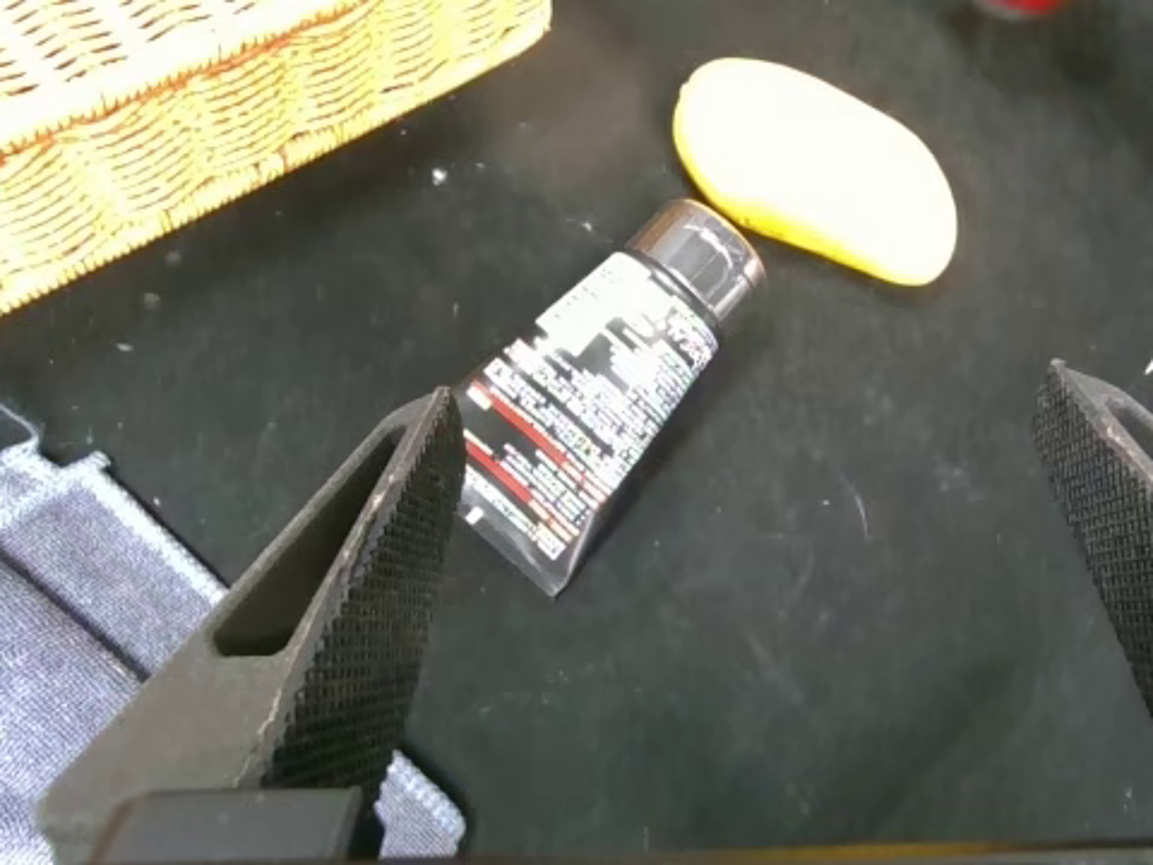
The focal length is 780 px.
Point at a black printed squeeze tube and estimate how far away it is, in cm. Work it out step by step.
Location: (570, 400)
Edge pixels: (483, 534), (695, 201)
Size in the image = sqrt((695 - 483)**2 + (534 - 201)**2) = 395 px
Physical size ~ 13.0 cm
Distance = focal length * physical size / size in the image = 780 * 13.0 / 395 = 25.7 cm
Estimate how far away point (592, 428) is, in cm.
25.0
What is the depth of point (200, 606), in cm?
22.0
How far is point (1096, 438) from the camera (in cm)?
10.4
